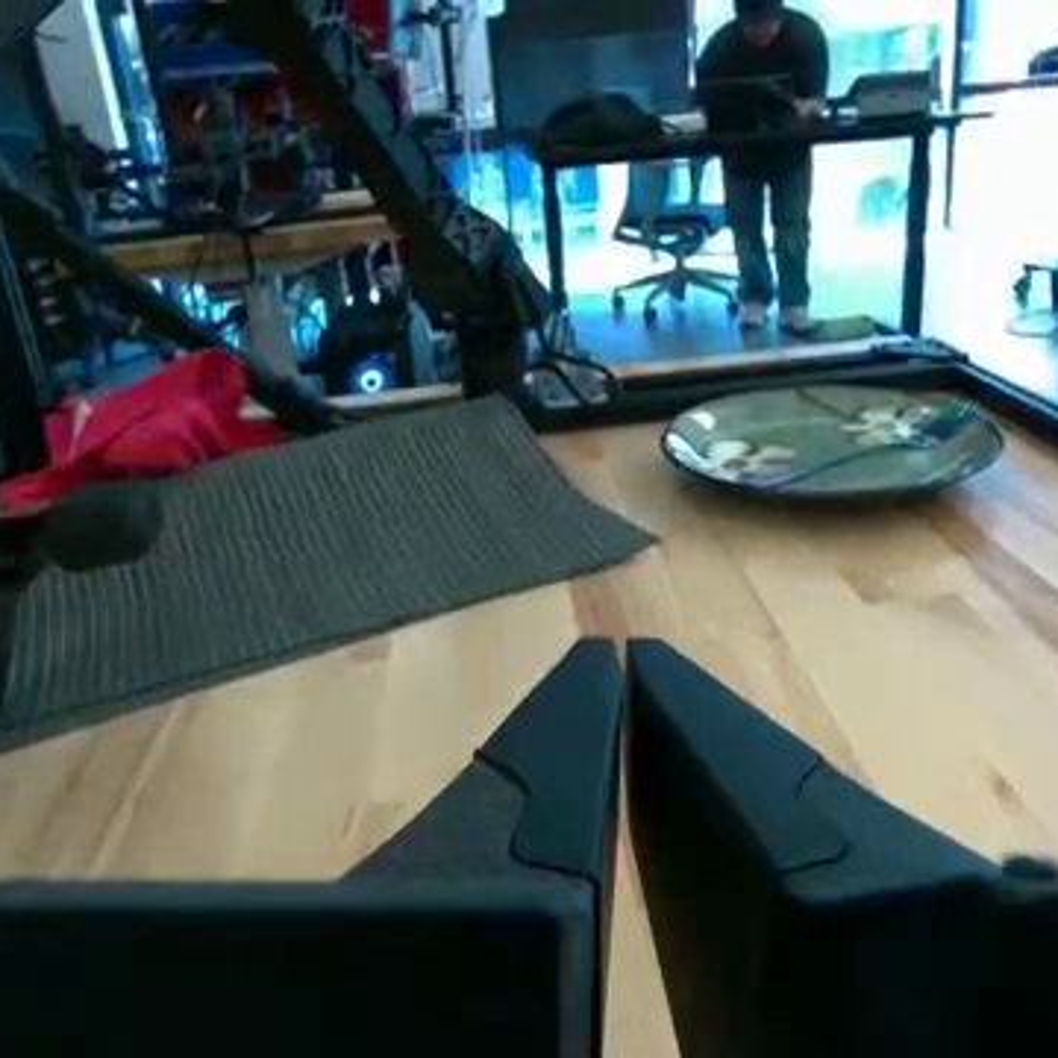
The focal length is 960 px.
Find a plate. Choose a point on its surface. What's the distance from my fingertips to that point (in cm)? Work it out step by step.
Where the fingertips would meet: at (648, 695), depth ≈ 10.9 cm
Plate: at (812, 442), depth ≈ 66.6 cm
Forward = object depth - fingertip depth = 66.6 - 10.9 = 55.7 cm
Right of the fingertips ≈ 16.9 cm
Down from the fingertips ≈ -8.2 cm
Straight-line distance = √(forward² + right² + down²) = √(55.7² + 16.9² + (-8.2)²) = 58.8 cm
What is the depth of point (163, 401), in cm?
69.1
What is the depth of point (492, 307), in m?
0.703
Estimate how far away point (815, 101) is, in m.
3.167
